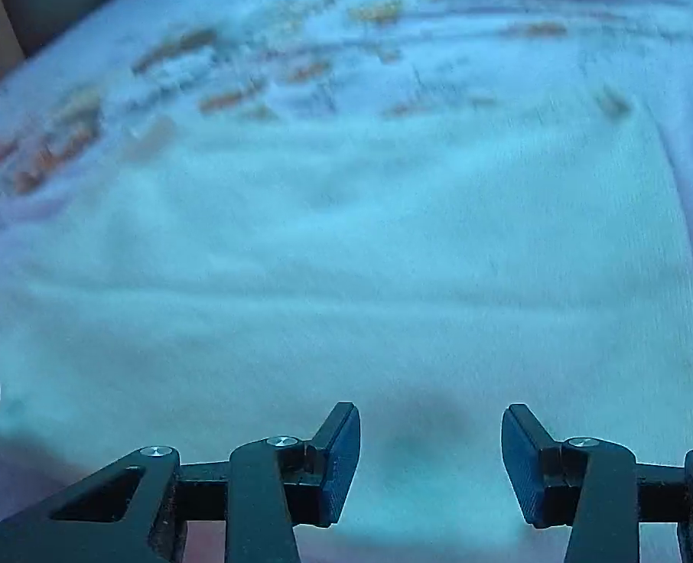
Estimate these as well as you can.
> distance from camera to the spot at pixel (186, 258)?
around 30.7cm
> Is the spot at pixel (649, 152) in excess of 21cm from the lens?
yes
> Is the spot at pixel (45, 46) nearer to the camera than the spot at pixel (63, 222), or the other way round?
the spot at pixel (63, 222)
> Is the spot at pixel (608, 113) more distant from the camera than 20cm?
yes
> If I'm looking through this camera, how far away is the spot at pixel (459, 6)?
around 51.9cm
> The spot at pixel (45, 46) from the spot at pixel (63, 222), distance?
around 250.2cm
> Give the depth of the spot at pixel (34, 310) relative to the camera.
around 30.4cm
